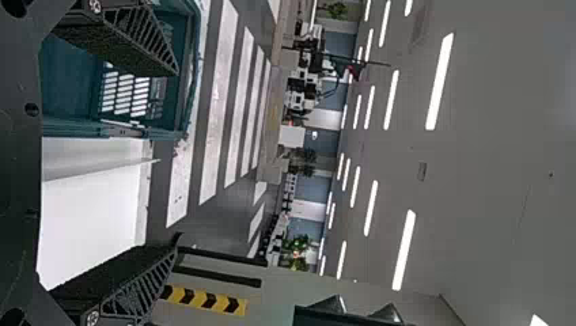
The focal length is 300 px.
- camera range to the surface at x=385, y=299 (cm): 280
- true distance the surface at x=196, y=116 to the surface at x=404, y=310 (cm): 263
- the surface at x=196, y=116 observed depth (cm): 280
